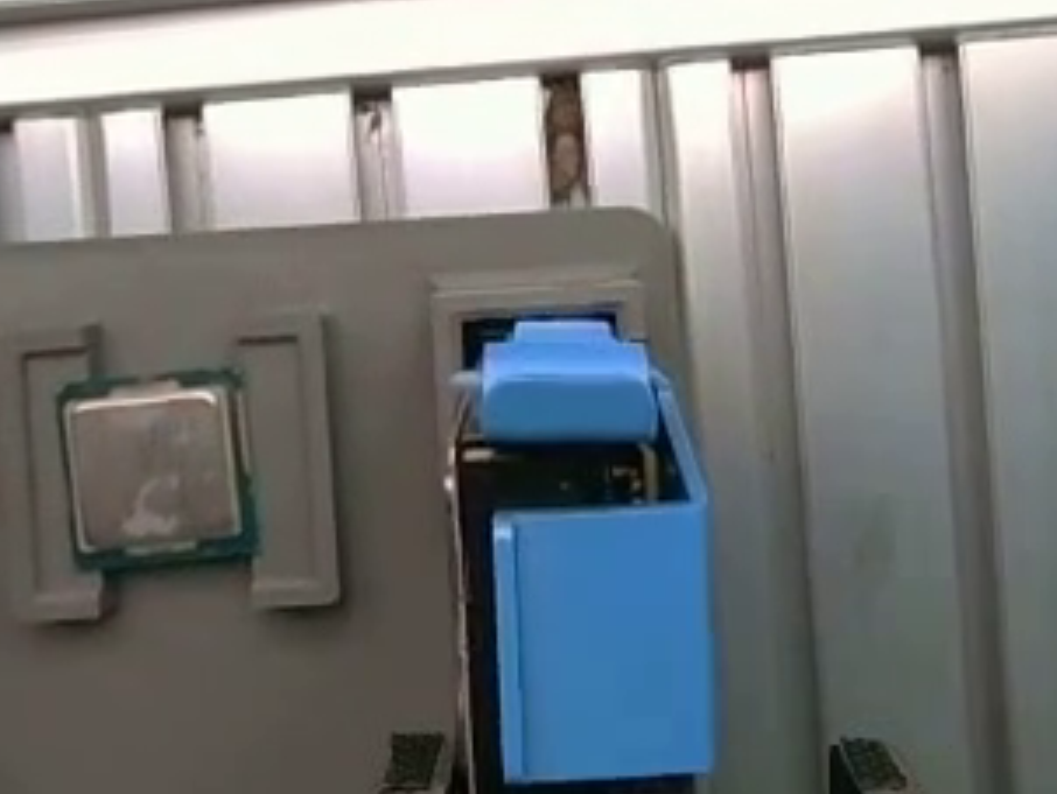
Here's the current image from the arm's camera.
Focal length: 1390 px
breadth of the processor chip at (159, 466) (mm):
35
